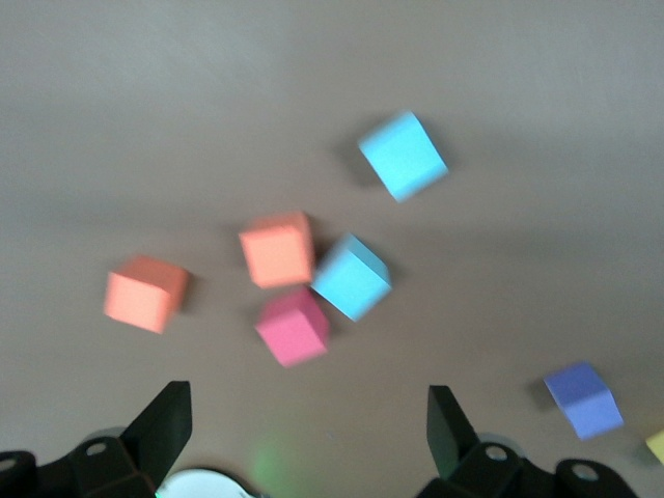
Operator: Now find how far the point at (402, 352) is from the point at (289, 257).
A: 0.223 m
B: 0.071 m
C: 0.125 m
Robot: A
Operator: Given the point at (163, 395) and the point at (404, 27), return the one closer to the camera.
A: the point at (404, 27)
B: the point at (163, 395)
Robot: B
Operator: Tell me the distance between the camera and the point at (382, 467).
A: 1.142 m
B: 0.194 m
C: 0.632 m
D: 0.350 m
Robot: C
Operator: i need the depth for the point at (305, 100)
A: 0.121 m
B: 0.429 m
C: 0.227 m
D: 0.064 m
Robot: B
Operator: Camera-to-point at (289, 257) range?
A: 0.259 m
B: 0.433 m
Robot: B
